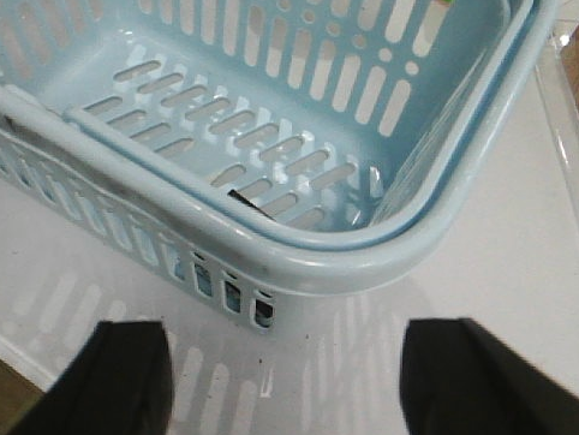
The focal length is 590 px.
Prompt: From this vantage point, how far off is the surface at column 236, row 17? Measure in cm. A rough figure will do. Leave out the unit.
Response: 43

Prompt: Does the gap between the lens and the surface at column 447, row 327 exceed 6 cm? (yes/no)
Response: Yes

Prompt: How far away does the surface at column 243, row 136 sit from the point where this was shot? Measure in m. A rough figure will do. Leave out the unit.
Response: 0.44

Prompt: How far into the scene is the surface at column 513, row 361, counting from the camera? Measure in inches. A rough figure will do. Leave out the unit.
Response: 4

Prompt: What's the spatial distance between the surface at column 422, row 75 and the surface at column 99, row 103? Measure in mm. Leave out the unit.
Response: 236

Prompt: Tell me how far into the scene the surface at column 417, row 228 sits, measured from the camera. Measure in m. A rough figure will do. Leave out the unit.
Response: 0.21

